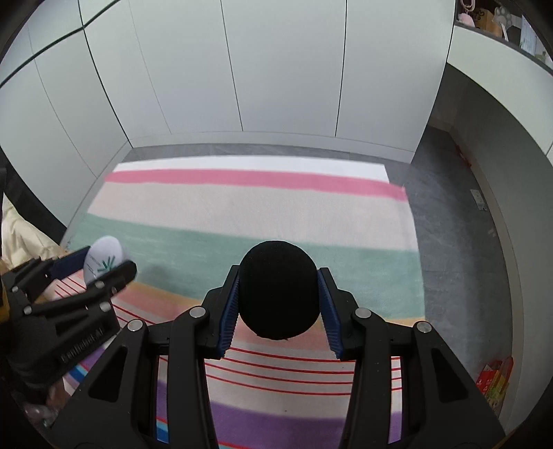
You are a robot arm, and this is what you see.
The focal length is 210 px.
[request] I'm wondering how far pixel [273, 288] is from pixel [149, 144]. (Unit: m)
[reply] Roughly 1.485m.
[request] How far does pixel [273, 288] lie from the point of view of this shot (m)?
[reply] I'd say 0.106m.
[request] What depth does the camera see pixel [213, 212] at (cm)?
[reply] Around 27.9cm.
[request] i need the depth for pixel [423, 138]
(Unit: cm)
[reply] Depth: 111.2cm.
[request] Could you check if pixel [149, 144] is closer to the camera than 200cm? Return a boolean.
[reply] true
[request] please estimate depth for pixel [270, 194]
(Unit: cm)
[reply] Its depth is about 29.0cm.
